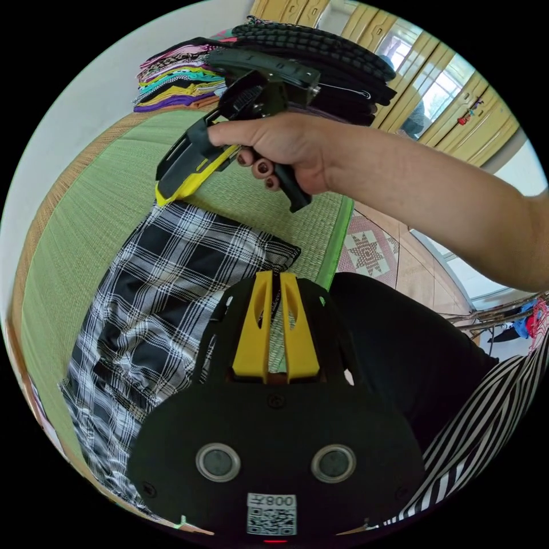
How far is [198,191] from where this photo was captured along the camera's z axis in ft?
0.74

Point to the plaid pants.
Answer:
[166,274]
